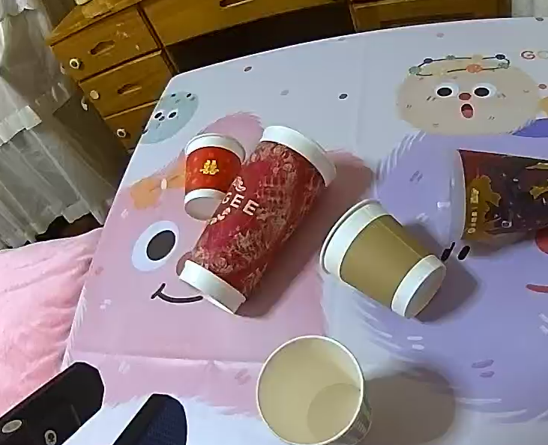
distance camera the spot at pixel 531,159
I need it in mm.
The depth is 339mm.
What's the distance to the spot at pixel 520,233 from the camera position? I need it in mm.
Roughly 372mm.
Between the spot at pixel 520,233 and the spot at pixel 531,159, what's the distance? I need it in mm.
Around 72mm, point to point.
